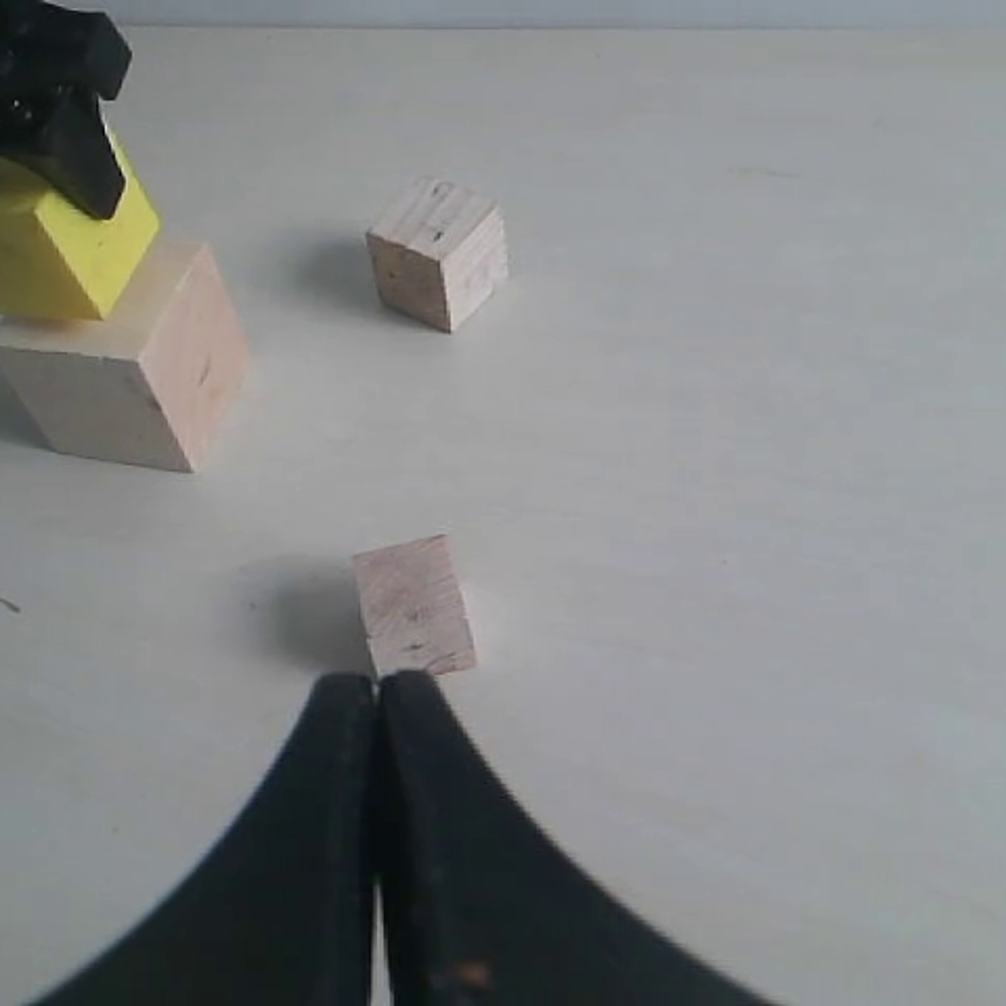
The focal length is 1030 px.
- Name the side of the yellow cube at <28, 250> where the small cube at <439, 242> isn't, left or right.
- Left.
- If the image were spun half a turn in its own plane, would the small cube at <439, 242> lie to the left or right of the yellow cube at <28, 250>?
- Left.
